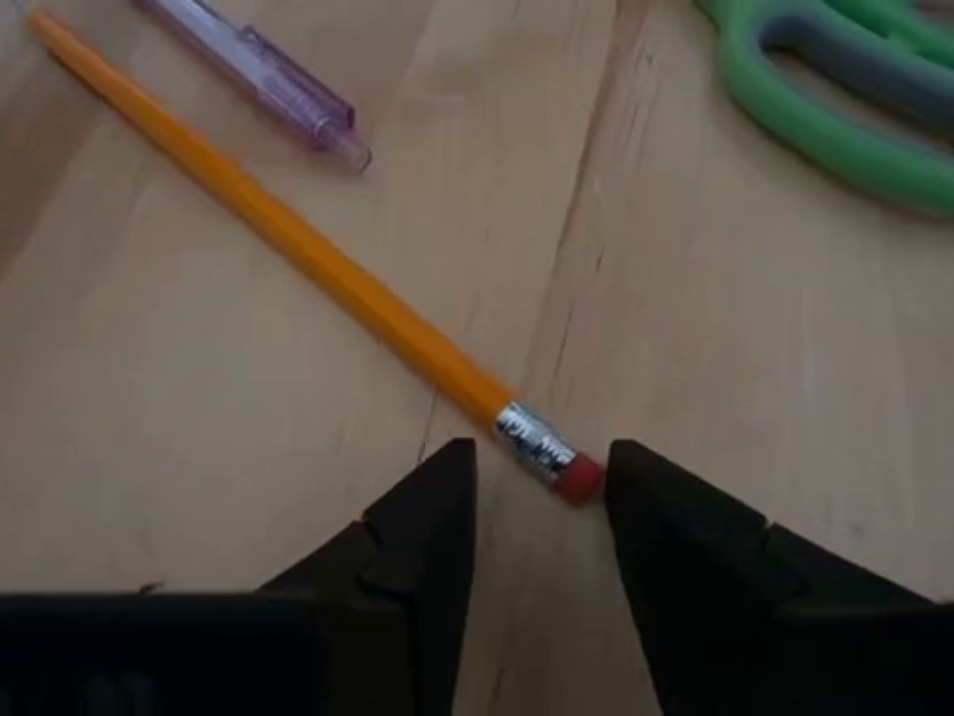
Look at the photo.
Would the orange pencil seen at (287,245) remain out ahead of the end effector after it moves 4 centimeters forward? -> Nope
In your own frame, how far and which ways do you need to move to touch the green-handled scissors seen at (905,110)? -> Go 7.9 centimeters to the right, 6.0 centimeters up and 5.2 centimeters forward.
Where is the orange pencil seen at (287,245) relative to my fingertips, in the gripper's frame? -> In the end effector's own frame, reaching the orange pencil seen at (287,245) takes a move of 4.9 centimeters to the left, 3.5 centimeters up and 2.5 centimeters forward.
